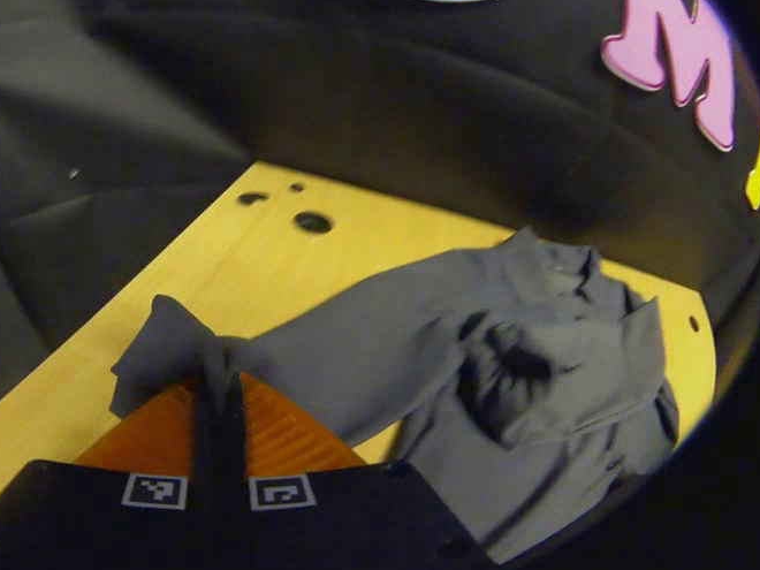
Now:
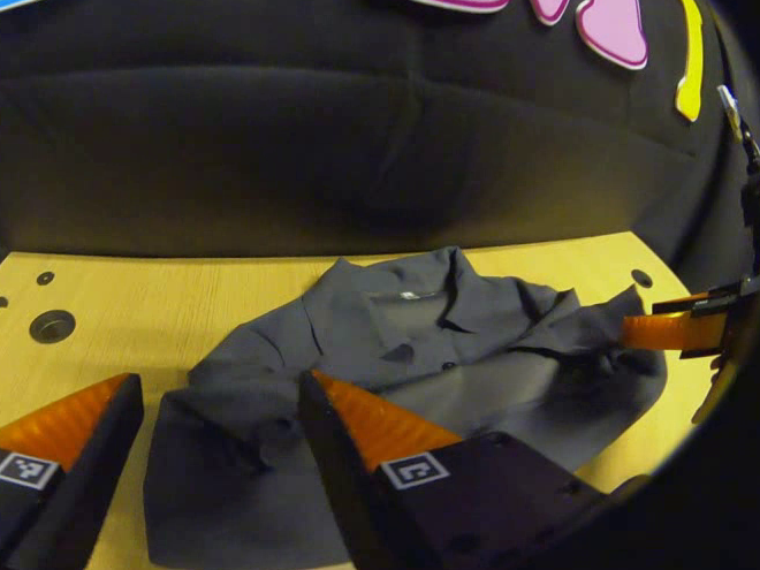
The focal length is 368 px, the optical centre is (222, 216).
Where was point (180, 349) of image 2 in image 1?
[418, 260]
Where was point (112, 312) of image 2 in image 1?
[360, 223]
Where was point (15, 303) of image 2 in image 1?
[273, 200]
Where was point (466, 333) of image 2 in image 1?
[591, 303]
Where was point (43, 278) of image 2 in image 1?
[295, 186]
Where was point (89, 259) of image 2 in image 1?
[330, 181]
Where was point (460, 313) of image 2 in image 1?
[589, 289]
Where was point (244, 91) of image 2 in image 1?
[521, 95]
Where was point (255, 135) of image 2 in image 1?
[516, 124]
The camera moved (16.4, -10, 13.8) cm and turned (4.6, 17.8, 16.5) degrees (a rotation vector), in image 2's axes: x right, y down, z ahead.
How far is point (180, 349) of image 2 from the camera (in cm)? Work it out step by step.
Match in image 1: (418, 260)
Lens distortion: too large to triangulate
Depth ≈ 33.2 cm
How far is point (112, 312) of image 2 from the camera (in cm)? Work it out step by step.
Match in image 1: (360, 223)
Lens distortion: too large to triangulate
Depth ≈ 38.1 cm
